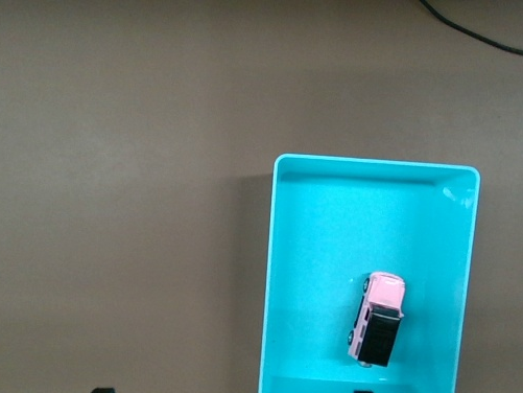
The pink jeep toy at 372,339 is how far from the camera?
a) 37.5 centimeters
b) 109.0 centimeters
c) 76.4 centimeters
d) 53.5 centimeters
d
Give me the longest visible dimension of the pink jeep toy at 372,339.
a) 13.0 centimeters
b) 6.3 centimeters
a
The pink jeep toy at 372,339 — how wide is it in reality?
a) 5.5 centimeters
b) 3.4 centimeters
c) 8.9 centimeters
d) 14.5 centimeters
a
